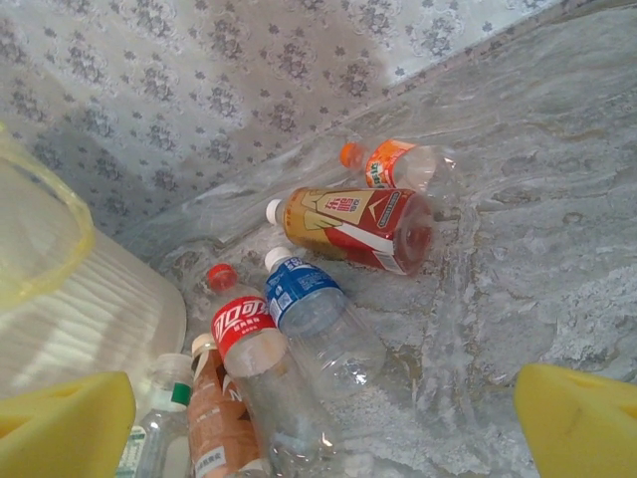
1. please estimate depth for the red-and-gold bottle at x=353, y=224
Tell me briefly.
Somewhere near 0.342 metres.
2. please estimate depth for the red-labelled bottle at x=244, y=340
Tell me briefly.
Somewhere near 0.337 metres.
3. please estimate depth for point x=244, y=206
Tell me briefly.
Somewhere near 0.553 metres.
4. please estimate depth for point x=168, y=424
Tell me briefly.
Somewhere near 0.364 metres.
5. please estimate depth for point x=448, y=228
Tell me briefly.
Somewhere near 0.369 metres.
6. please estimate depth for point x=120, y=76
Tell me briefly.
Somewhere near 0.504 metres.
7. Find the depth of point x=427, y=212. Tell me briefly.
It's roughly 0.354 metres from the lens.
